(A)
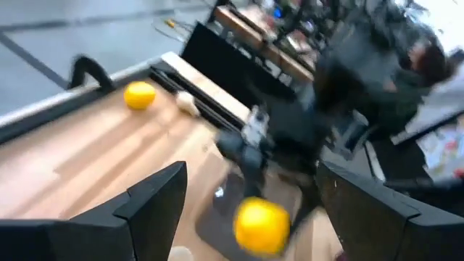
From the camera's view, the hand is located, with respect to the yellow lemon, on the right.
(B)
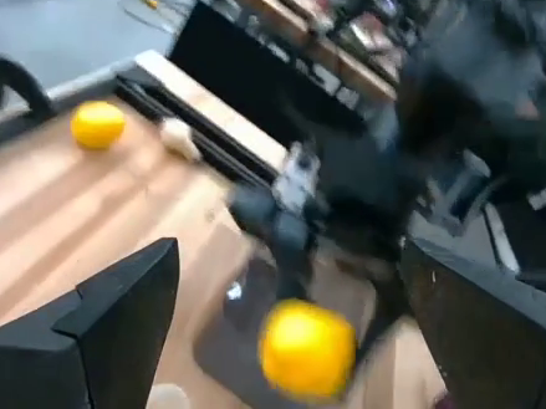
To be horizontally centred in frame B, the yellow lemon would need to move right.
